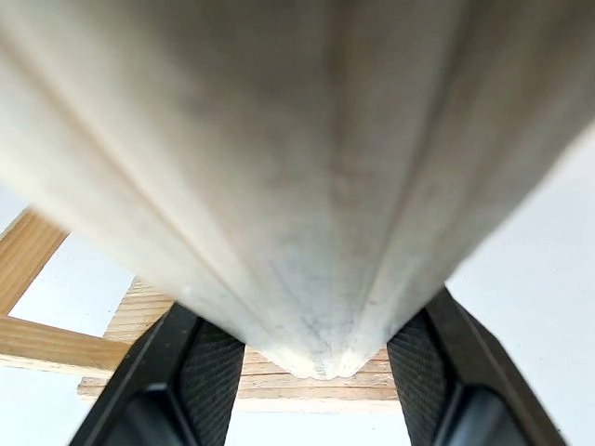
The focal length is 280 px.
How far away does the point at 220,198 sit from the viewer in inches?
1.65

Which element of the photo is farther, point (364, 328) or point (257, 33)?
point (364, 328)

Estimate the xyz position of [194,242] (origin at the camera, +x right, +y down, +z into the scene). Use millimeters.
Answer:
(-19, 0, 49)

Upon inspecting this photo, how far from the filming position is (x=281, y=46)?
31 millimetres

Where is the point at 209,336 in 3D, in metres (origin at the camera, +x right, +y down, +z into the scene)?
(-0.022, 0.022, 0.065)

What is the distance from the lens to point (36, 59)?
0.034 meters

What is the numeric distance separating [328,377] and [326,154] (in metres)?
0.094

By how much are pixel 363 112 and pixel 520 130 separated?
2.2 centimetres

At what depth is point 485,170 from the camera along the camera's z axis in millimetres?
40

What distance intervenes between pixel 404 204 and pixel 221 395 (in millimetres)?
63

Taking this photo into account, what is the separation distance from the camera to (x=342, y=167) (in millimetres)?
38

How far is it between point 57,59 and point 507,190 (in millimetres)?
64

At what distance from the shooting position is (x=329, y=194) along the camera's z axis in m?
0.041

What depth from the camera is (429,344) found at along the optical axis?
0.198 ft

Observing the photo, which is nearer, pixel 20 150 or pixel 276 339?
pixel 20 150

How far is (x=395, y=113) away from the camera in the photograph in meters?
0.034

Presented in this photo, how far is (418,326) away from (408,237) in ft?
0.090

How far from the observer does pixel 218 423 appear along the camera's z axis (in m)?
0.069

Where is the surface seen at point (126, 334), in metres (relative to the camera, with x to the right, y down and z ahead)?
(-0.107, 0.056, 0.170)

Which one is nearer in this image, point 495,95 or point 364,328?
point 495,95

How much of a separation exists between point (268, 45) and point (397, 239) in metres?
0.033
